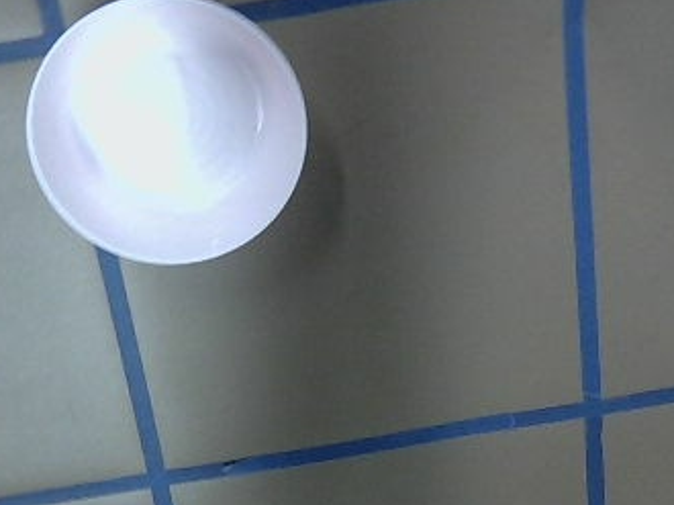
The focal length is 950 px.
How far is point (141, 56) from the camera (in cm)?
43.7
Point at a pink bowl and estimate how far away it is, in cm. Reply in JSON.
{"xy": [166, 129], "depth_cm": 45.1}
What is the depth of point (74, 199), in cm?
43.2
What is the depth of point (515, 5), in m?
0.45
